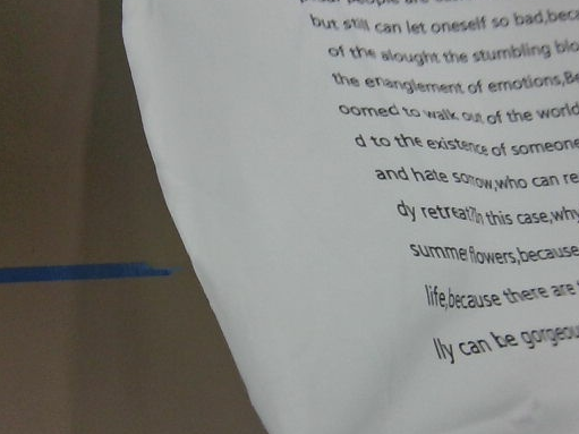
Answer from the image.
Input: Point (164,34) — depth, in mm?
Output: 289
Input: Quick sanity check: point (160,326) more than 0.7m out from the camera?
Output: no
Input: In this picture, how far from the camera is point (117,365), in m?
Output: 0.370
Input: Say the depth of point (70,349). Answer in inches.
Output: 14.3
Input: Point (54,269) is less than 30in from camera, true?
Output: yes
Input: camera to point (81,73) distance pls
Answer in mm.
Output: 356
